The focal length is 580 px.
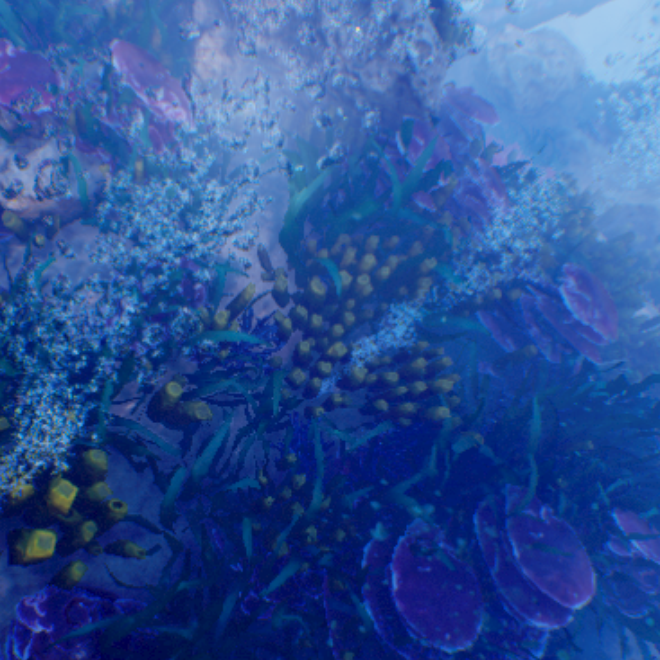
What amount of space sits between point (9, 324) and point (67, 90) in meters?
2.81

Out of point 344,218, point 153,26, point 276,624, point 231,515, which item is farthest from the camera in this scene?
point 153,26

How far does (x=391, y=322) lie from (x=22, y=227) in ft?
12.5

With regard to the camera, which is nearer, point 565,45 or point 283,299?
point 283,299

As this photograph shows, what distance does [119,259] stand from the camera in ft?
18.9

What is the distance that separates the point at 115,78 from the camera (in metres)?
5.87

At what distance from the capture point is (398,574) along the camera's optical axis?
4.64m

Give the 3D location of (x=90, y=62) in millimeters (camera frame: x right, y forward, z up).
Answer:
(-2536, 6292, 2744)

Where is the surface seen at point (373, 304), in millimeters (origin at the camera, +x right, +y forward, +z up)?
(433, 6457, 221)

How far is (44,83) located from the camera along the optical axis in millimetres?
5303

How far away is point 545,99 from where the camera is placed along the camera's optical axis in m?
15.6

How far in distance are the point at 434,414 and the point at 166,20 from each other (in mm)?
5588

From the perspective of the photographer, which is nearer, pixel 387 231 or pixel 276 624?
pixel 276 624

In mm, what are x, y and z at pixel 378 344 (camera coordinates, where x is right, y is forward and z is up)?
(484, 6253, -198)

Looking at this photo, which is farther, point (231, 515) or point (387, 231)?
point (387, 231)

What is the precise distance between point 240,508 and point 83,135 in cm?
399

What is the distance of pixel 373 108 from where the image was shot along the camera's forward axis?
22.8 ft

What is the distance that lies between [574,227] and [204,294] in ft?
18.5

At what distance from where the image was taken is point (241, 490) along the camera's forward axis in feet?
16.9

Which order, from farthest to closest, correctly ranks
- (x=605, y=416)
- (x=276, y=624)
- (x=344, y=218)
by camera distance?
(x=605, y=416) > (x=344, y=218) > (x=276, y=624)

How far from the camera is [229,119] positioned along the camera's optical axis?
273 inches

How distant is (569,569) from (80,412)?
4.54 m

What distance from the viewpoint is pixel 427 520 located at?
16.6ft
